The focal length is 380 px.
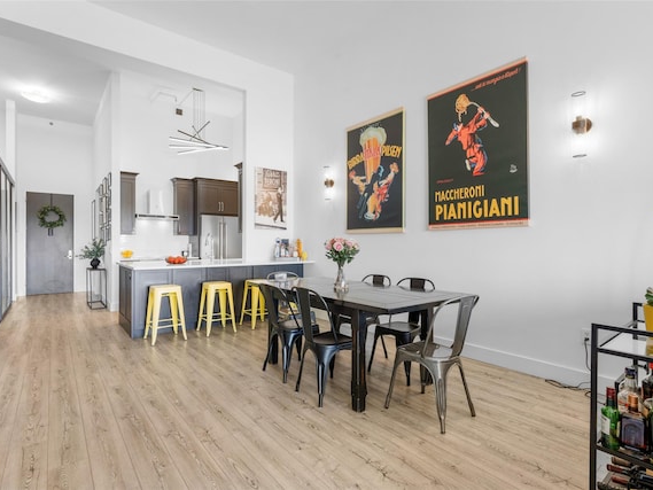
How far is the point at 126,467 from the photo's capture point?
77.0 inches

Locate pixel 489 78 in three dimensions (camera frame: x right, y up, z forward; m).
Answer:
(1.55, 1.59, 3.66)

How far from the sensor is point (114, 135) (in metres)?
6.46

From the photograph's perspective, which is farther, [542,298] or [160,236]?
[160,236]

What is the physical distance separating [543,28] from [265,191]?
4049mm

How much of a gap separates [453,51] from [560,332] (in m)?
2.91

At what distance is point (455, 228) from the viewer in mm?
3961

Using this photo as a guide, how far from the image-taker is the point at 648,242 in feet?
9.10

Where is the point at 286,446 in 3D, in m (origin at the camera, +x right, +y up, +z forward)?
(-0.23, -1.17, 2.19)

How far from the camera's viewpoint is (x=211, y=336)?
15.4 feet

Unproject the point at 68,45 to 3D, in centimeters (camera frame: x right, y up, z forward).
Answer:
(-305, 236, 437)

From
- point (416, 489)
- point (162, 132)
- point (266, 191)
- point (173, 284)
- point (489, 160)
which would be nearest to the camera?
point (416, 489)

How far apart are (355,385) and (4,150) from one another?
752 centimetres

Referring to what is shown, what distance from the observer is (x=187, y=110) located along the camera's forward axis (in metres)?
7.93

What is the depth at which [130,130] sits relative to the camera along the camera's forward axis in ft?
23.1

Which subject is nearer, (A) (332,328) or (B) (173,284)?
(A) (332,328)

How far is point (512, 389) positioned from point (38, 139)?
1043 centimetres

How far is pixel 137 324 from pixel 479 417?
393cm

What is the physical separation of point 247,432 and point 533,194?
300cm

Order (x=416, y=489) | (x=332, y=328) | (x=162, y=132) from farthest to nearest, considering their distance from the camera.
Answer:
(x=162, y=132), (x=332, y=328), (x=416, y=489)

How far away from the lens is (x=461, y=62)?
389 centimetres

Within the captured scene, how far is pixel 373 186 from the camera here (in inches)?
192
